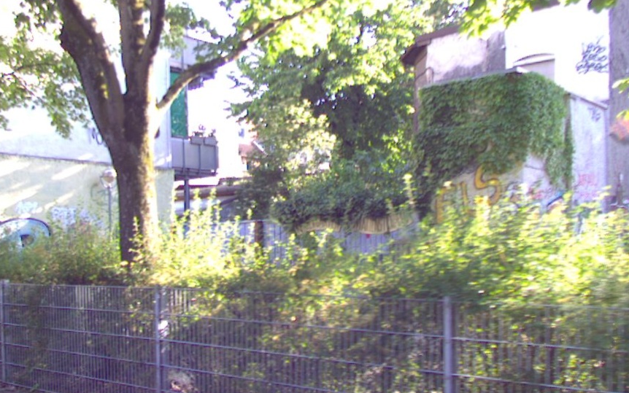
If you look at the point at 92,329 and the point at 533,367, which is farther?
the point at 92,329

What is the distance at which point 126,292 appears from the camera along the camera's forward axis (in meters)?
6.99

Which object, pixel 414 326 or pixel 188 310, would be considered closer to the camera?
pixel 414 326

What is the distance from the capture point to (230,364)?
600 cm

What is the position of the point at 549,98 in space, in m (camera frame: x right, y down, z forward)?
(4.99, -1.99, 16.37)

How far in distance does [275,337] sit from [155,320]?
1.52m

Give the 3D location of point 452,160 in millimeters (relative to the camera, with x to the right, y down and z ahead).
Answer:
(2889, -728, 15839)

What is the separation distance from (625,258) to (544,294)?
0.72m

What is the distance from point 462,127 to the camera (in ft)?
52.1

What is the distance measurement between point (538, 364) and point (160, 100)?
4.46m

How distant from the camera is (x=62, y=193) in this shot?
1940cm

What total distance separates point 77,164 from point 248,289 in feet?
51.9

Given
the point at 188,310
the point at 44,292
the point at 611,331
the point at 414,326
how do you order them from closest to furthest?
1. the point at 611,331
2. the point at 414,326
3. the point at 188,310
4. the point at 44,292

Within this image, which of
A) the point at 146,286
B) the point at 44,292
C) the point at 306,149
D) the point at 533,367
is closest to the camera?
the point at 533,367

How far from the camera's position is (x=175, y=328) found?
5686mm

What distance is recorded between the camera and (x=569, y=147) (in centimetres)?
1739

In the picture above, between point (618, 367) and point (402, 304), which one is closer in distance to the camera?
point (618, 367)

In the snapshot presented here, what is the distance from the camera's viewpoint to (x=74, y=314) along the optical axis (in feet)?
21.5

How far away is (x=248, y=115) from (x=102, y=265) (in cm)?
2242

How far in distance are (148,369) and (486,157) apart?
10.4 meters

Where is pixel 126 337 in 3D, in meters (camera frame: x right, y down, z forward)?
(-1.68, 1.22, 6.31)

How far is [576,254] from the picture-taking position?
169 inches

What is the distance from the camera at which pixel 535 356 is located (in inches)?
170
